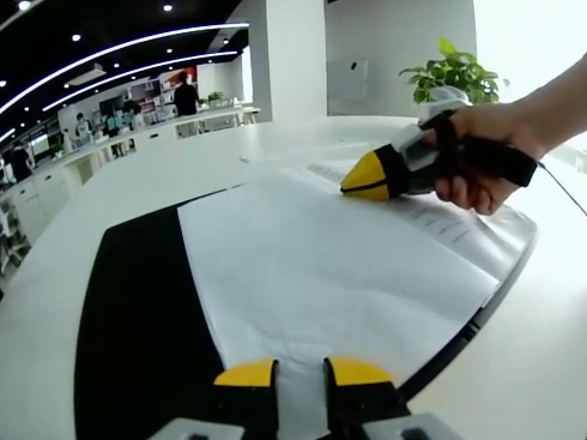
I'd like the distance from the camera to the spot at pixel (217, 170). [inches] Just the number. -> 17
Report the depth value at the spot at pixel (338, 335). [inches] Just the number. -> 5
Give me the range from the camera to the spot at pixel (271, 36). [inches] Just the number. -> 88
